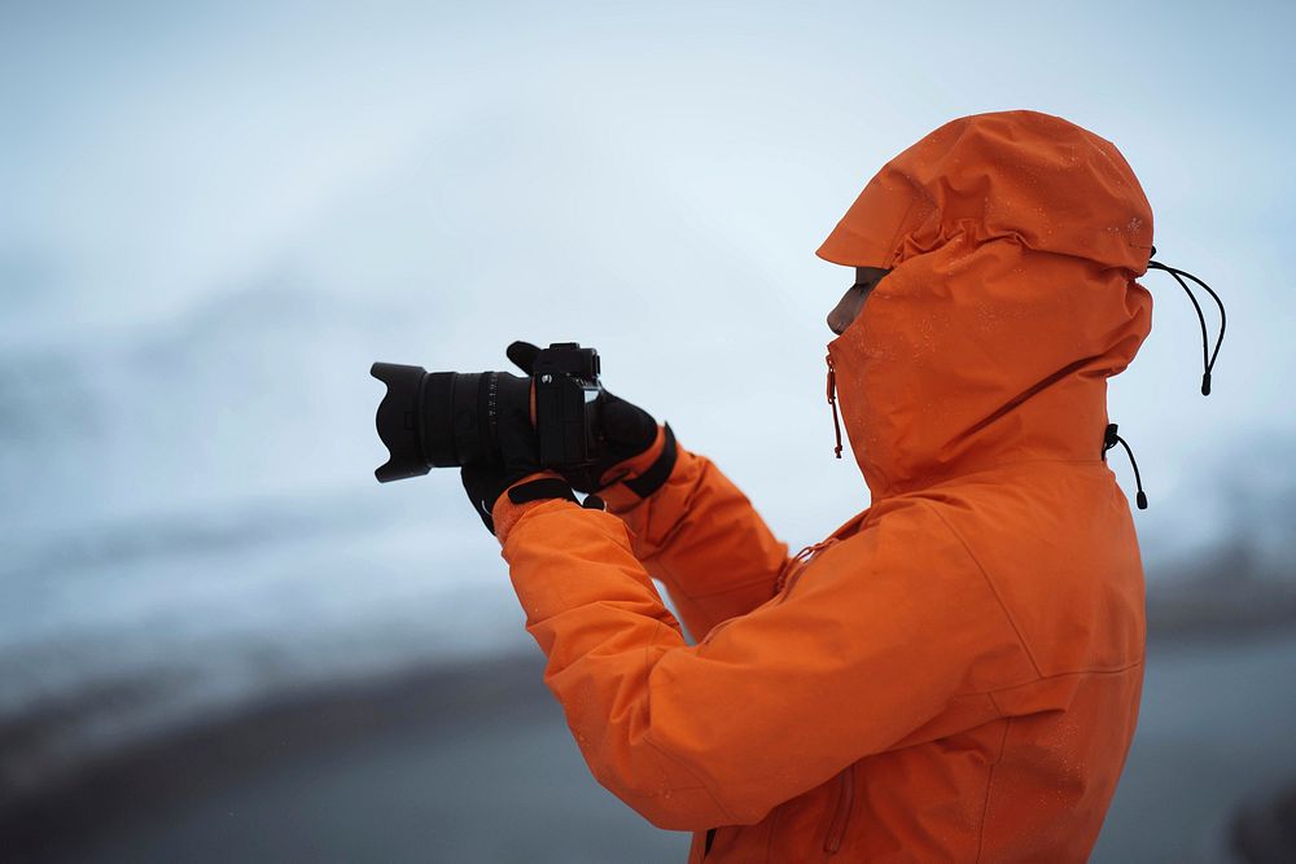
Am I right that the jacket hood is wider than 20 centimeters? Yes.
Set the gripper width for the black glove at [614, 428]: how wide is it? ~9.3 centimeters.
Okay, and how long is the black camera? ~19.8 centimeters.
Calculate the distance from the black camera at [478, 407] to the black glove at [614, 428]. ~14.7 centimeters.
